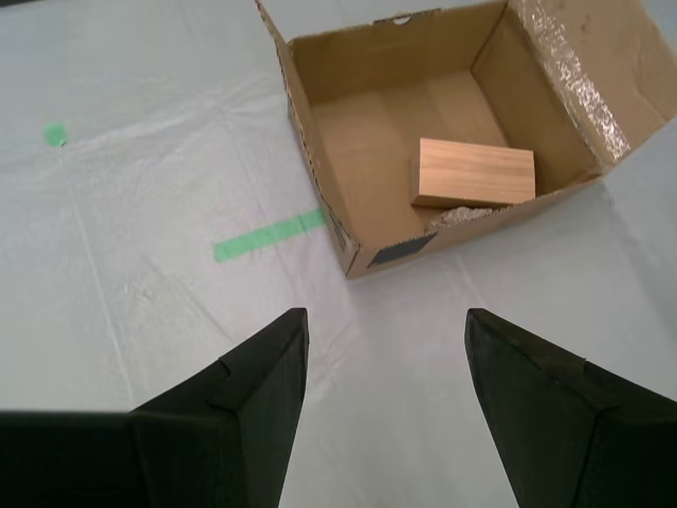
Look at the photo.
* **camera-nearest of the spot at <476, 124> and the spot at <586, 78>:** the spot at <586, 78>
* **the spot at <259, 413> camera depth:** 7 cm
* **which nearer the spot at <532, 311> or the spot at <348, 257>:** the spot at <348, 257>
